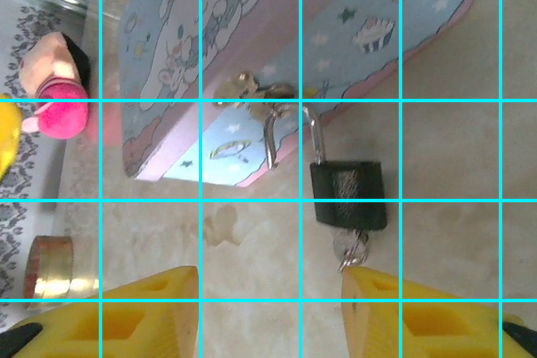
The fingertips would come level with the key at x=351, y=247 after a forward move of 62 mm.
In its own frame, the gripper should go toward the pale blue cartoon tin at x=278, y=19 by 2 mm to the right and 56 mm up.
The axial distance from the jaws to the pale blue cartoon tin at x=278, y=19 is 60 mm.
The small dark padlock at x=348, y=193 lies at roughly 154 mm from the camera.
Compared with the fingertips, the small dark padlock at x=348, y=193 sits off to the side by 31 mm to the right.
